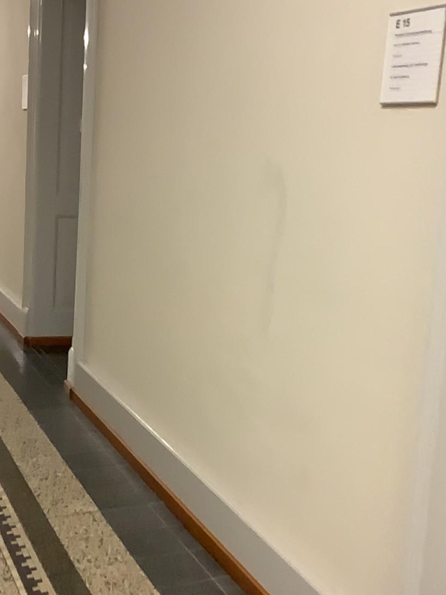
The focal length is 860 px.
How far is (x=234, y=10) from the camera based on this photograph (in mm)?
2871

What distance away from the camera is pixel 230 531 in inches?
112

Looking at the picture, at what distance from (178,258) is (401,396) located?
4.71ft

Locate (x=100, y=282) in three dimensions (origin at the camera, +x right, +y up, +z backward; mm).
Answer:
(-602, 72, -4248)

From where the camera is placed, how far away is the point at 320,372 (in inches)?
95.4

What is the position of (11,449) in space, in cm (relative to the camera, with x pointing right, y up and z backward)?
(-94, -67, -383)

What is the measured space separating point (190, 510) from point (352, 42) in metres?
1.79

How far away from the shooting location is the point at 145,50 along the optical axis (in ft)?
12.1

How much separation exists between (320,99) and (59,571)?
1.69m

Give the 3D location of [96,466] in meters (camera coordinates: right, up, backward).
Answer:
(-0.54, -0.72, -3.71)

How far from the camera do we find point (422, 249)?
203cm

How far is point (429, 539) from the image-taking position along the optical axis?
1960 millimetres

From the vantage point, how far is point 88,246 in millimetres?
4349

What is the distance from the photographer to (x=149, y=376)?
3652mm

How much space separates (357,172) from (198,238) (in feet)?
3.38

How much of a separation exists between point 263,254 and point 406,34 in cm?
88

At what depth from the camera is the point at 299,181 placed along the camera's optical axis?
251 centimetres
